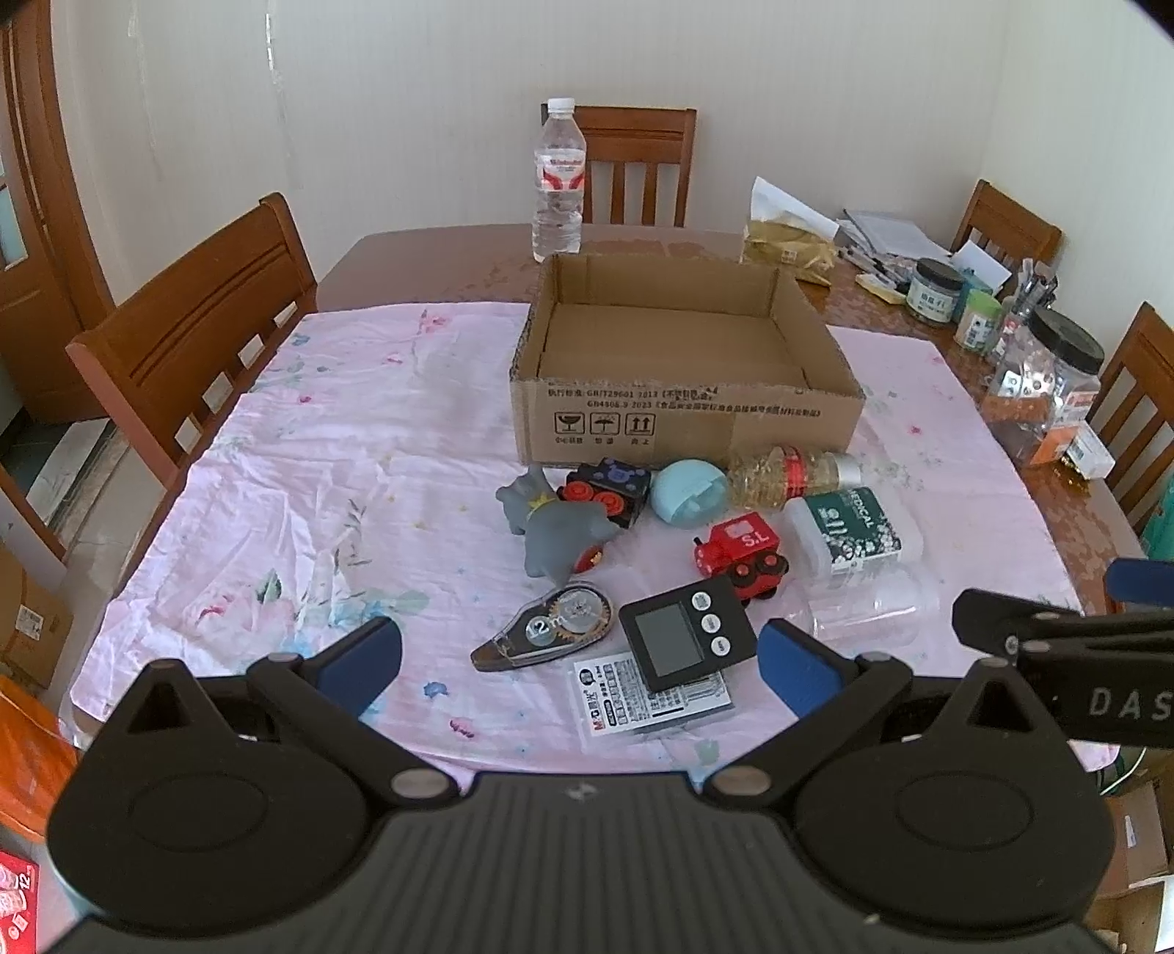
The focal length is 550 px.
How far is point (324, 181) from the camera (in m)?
1.237
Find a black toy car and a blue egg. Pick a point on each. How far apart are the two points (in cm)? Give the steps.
Black toy car: pixel (610, 489), depth ≈ 35.4 cm
Blue egg: pixel (690, 492), depth ≈ 36.1 cm
Offset across the image ≈ 5.5 cm
Depth offset = 36.1 - 35.4 = 0.7 cm
Straight-line distance = sqrt(offset across the image^2 + depth offset^2) = sqrt(5.5^2 + 0.7^2) = 5.5 cm
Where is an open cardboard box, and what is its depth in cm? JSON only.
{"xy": [687, 419], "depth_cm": 36.6}
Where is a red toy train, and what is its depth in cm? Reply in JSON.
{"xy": [742, 558], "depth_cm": 31.7}
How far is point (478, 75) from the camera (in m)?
1.063
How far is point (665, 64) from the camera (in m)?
1.042
